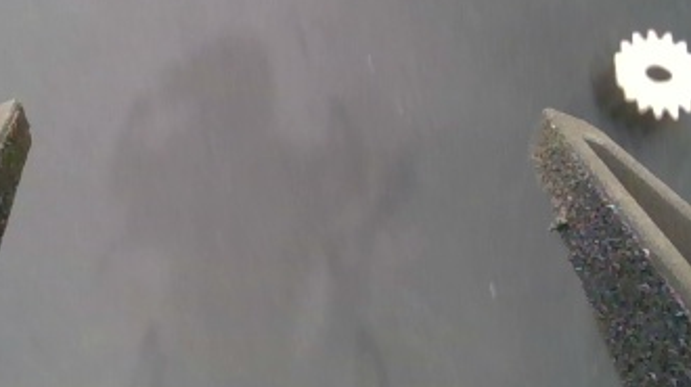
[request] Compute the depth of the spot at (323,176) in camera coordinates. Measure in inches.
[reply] 14.0in
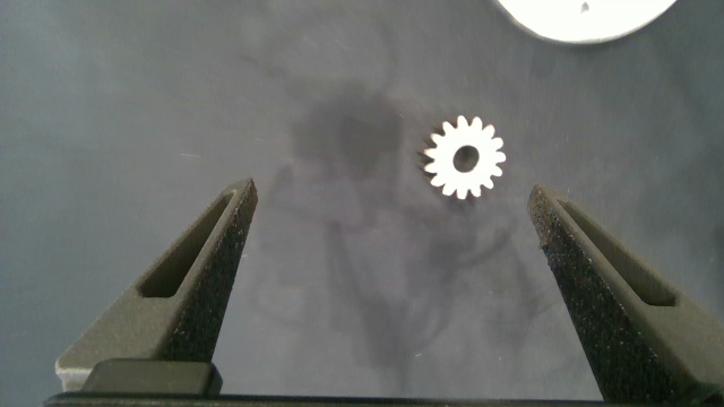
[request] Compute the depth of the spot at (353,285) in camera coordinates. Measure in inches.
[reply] 9.1in
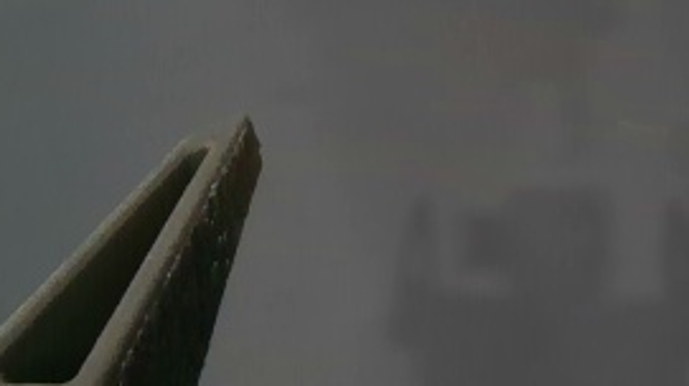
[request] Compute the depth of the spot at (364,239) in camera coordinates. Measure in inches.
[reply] 14.0in
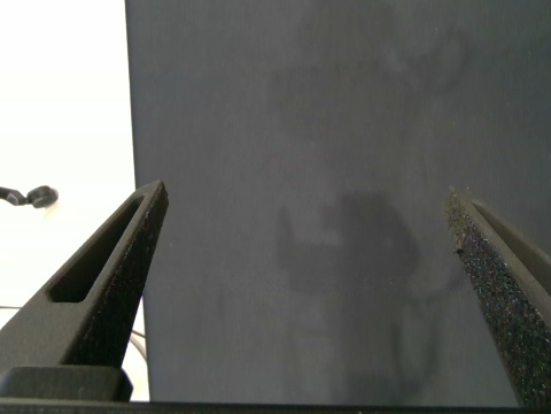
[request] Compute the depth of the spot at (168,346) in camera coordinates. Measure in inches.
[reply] 15.8in
